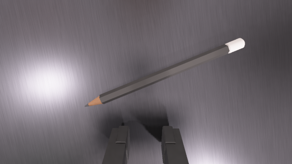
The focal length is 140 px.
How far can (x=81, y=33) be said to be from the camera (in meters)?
0.121

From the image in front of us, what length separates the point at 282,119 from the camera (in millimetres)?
134

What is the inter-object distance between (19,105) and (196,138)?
158mm

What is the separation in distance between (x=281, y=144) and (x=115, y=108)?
15.9cm

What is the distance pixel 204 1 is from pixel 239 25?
37mm

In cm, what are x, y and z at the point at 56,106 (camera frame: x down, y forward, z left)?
(2.1, 12.5, 7.7)

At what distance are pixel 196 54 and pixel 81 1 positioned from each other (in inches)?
4.16

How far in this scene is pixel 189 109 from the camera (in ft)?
0.427

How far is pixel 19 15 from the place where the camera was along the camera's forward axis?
0.117 m

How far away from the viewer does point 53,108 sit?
125mm

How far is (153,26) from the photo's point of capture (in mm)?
122

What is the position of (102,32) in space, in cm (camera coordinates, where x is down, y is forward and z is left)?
(-4.1, 12.1, 3.6)

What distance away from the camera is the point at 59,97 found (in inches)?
4.90

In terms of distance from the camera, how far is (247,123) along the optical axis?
0.438 ft
